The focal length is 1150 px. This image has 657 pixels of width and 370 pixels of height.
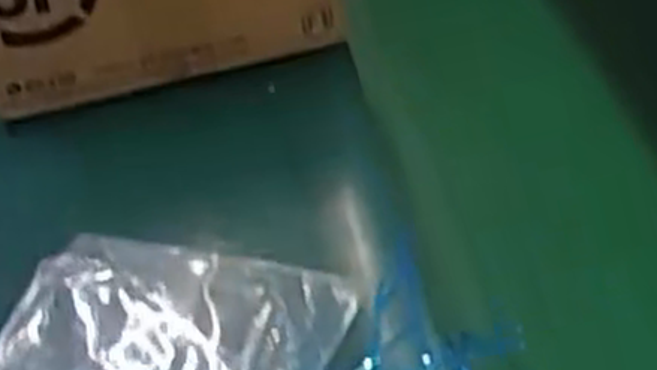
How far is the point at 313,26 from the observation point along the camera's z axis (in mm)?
622

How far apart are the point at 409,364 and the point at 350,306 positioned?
0.117 ft

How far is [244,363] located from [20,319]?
0.086 metres

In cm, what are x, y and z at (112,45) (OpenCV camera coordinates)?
(-11.0, -7.1, 58.7)

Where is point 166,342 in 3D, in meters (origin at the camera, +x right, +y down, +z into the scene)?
(-0.060, 0.059, 0.432)

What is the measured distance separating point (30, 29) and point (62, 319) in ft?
0.606

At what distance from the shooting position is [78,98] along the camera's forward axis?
0.601 m

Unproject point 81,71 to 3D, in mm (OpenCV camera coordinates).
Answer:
(-127, -58, 591)

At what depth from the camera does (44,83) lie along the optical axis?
58.5 cm

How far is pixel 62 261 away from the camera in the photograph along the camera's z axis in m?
0.463

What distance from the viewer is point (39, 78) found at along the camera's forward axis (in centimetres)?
58.3

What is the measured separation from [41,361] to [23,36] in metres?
0.201

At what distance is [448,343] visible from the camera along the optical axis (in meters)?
0.446

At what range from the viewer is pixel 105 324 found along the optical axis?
17.17 inches

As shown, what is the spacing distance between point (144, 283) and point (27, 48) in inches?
6.19

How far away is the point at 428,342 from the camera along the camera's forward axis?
17.38 inches

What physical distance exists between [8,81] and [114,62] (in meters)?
0.054

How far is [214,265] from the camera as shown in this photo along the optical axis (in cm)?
47.9
